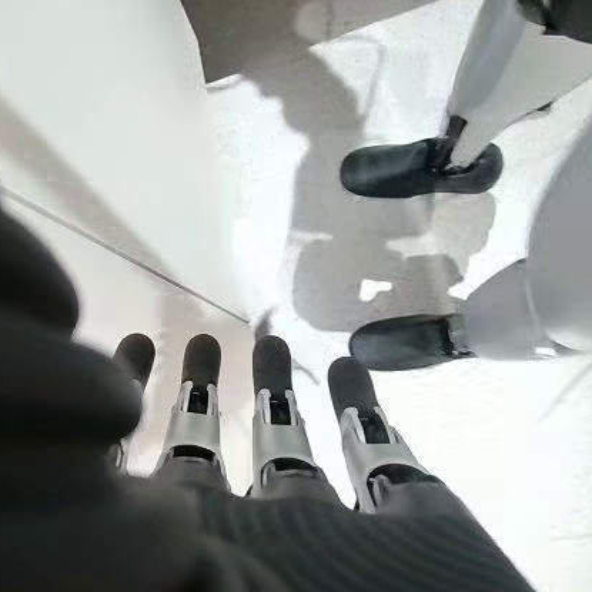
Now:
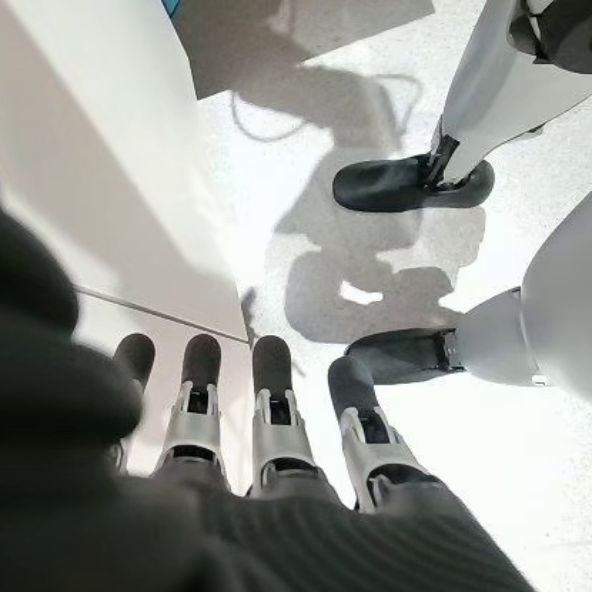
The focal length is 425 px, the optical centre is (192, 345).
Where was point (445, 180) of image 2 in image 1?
[453, 164]
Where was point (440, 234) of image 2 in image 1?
[447, 220]
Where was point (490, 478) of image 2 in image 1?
[495, 468]
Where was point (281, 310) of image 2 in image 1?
[289, 298]
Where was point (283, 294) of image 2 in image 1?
[290, 282]
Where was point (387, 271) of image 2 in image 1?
[395, 258]
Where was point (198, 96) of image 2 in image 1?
[207, 80]
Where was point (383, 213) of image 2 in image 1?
[390, 198]
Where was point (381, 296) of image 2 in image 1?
[389, 284]
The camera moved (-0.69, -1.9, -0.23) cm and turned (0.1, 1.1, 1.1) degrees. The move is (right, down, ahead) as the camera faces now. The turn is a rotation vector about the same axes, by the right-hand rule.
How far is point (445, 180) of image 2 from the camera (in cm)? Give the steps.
In image 1: (453, 164)
Lens distortion: small
Corrected for the turn = (453, 164) rotated by (-0.1, -1.1, -1.1) degrees = (438, 162)
Shift in y = 162 − 180 = -18 px
Pixels from centre = 162 − 345 = -183 px
Depth = (focal length × move down − pixels from centre × move ahead) ÷ shift = (425 × (-1.9) − (-183) × (-0.23)) ÷ (-18) = (-807.5 − 42.09) ÷ (-18) = -849.59 ÷ (-18) = 47.2 cm
